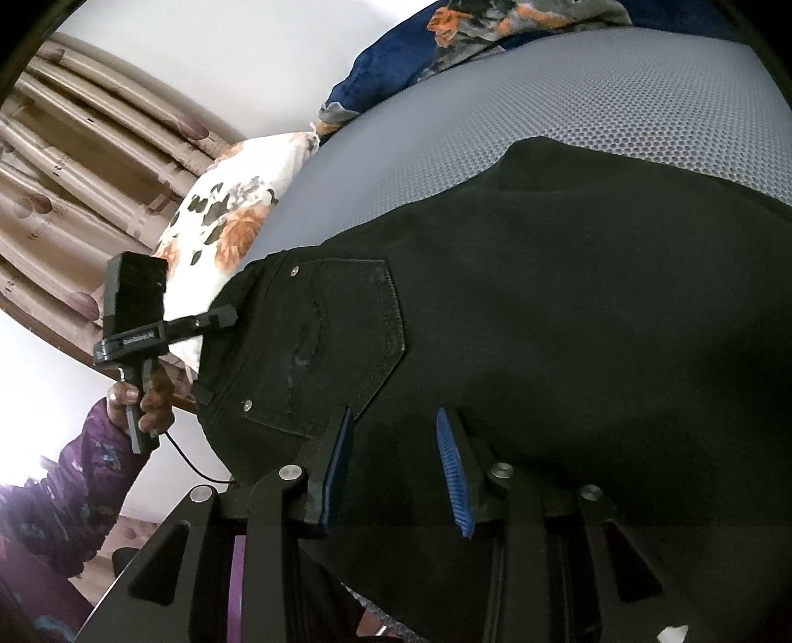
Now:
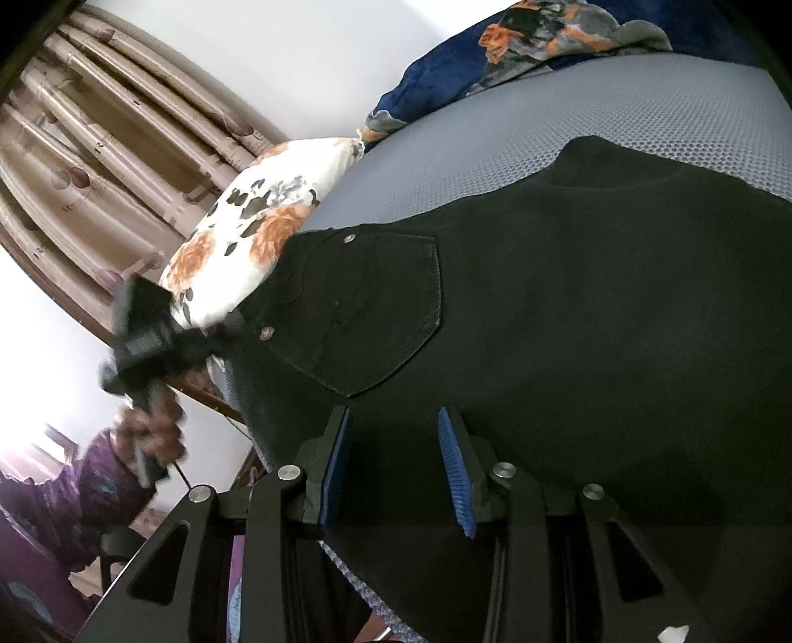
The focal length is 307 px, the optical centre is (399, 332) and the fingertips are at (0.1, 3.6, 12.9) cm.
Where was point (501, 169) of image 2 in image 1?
[449, 165]
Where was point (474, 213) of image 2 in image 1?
[422, 225]
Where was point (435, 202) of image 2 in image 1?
[385, 204]
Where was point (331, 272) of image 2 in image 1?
[284, 307]
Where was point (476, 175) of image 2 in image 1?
[424, 173]
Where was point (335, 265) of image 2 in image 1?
[287, 299]
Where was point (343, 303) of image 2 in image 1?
[301, 339]
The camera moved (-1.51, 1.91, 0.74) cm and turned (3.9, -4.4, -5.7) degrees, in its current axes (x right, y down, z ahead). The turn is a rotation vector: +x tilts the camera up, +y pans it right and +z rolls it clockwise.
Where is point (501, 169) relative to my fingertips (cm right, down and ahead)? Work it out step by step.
Same point in image 1: (449, 165)
Lens distortion: too large to triangulate
Depth ≈ 21.8 cm
Right of the camera ≈ 8.4 cm
Down from the camera ≈ -13.4 cm
From the fingertips = (right, down, depth) − fingertips = (8.4, -13.4, 21.8) − (0.1, 3.6, 12.9) = (8.3, -17.0, 8.9) cm
Between the fingers? no
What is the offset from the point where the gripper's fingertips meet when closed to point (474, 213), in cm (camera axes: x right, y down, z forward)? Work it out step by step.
Same point in image 1: (422, 225)
Lens distortion: too large to triangulate
Depth ≈ 16.2 cm
Right of the camera ≈ 4.3 cm
Down from the camera ≈ -6.8 cm
From the fingertips = (right, down, depth) − fingertips = (4.3, -6.8, 16.2) − (0.1, 3.6, 12.9) = (4.2, -10.4, 3.3) cm
Between the fingers? no
